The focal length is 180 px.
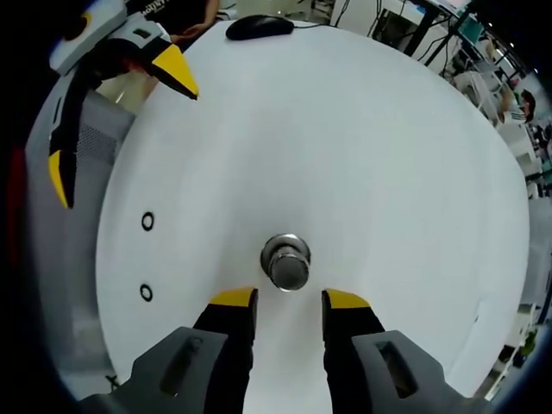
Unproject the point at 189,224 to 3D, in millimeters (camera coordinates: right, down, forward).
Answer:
(-84, 12, 150)

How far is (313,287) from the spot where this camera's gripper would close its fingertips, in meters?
0.029

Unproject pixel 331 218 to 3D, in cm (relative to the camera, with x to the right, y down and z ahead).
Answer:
(4.2, 0.6, 15.2)

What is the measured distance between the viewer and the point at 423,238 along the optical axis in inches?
5.92

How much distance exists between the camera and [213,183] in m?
0.156

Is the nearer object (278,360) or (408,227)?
(278,360)

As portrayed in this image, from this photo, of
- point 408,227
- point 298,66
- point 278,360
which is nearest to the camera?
point 278,360

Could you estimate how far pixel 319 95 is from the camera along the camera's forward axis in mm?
173

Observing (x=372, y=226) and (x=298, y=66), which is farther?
(x=298, y=66)

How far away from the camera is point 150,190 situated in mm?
154

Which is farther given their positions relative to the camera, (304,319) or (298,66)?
(298,66)

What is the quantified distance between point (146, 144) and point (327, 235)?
0.224 metres

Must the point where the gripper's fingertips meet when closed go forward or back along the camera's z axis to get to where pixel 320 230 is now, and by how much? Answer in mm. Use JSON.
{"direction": "forward", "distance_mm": 25}

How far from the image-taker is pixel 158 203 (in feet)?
0.499

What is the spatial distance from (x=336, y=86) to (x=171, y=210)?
228 mm

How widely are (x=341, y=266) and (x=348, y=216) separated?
44 millimetres

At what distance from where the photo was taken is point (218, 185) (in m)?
0.155

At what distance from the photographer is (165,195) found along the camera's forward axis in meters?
0.153

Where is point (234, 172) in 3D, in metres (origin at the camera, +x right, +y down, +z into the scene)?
(-0.043, -0.035, 0.157)

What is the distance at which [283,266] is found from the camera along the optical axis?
0.264 ft

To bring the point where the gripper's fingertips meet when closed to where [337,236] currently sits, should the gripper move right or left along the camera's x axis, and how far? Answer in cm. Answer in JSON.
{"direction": "right", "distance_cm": 4.3}

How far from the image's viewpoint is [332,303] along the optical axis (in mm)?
85

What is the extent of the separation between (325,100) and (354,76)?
0.250 ft

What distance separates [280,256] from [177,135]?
17.3 cm

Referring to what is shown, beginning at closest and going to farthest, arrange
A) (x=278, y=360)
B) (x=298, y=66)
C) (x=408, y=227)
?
(x=278, y=360), (x=408, y=227), (x=298, y=66)

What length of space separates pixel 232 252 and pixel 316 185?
3.62 inches

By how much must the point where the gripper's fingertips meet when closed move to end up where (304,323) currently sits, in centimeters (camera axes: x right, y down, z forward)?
(1.6, 3.7, 1.3)
